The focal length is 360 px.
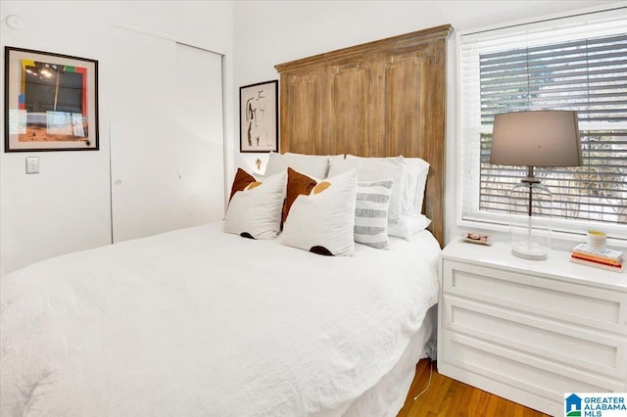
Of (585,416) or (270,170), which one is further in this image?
(270,170)

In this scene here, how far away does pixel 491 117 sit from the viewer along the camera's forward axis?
2.22 meters

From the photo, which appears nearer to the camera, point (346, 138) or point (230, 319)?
point (230, 319)

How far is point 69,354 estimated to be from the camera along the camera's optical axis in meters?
0.96

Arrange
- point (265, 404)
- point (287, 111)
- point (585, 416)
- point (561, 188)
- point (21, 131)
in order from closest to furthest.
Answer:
point (265, 404)
point (585, 416)
point (561, 188)
point (21, 131)
point (287, 111)

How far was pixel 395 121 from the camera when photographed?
2494 millimetres

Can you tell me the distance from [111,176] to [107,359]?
2339mm

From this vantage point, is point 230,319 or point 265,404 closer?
point 265,404

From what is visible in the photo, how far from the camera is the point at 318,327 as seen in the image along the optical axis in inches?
45.3

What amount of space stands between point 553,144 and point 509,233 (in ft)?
2.26

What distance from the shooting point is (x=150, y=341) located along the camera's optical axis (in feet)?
3.31

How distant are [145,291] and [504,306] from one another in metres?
1.66

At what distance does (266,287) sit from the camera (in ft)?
4.59

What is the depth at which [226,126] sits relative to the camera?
376 centimetres

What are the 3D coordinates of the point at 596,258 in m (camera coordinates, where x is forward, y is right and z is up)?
(1.70, 1.35, -0.24)

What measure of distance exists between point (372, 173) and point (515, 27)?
1148mm

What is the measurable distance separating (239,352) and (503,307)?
4.65 ft

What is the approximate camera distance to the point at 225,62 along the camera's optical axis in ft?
12.0

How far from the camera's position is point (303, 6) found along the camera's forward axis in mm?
3066

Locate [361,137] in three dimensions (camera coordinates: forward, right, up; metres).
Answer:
(2.68, 0.36, 0.53)

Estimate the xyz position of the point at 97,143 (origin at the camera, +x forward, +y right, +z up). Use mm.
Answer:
(2783, -1687, 509)

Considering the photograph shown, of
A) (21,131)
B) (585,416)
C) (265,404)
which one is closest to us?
(265,404)

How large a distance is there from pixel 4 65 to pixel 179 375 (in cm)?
260
